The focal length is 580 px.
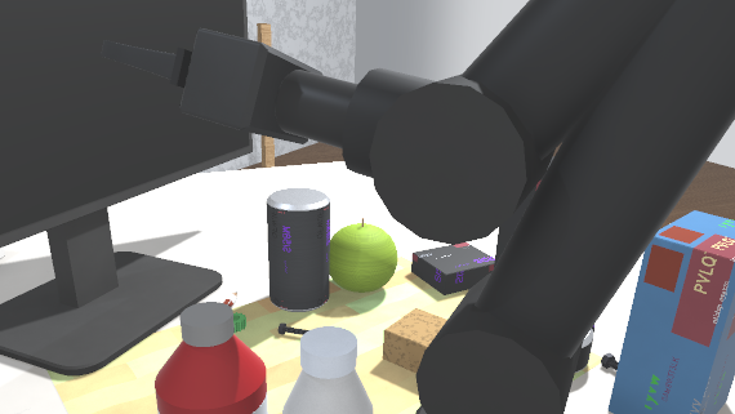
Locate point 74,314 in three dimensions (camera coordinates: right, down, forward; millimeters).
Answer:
(-296, 109, 585)

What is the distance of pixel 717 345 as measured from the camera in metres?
0.41

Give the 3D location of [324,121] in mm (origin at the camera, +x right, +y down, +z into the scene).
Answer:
(-27, -53, 369)

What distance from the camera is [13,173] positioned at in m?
0.50

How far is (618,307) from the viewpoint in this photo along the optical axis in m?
0.66

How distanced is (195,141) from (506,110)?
0.51 m

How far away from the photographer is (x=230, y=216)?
89.6 centimetres

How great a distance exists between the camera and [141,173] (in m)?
0.64

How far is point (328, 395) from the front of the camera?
294 mm

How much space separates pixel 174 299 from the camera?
0.62 metres

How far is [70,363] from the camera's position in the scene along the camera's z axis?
0.51m

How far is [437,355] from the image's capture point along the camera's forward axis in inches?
13.64

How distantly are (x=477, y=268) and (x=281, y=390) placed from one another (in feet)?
0.95

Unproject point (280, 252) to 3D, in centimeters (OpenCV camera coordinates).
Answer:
(-9.0, 4.7, 59.8)
